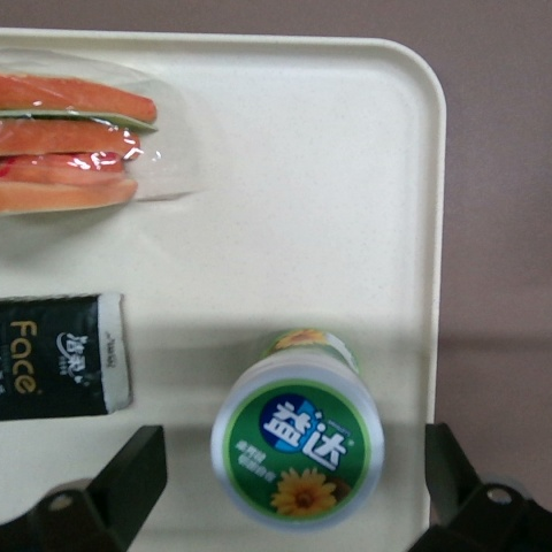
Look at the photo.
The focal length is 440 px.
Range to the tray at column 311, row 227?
Judging by eye, the tray is 8.4 inches from the camera.

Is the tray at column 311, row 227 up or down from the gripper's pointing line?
For pointing at the tray at column 311, row 227, the required vertical shift in the gripper's own frame is up.

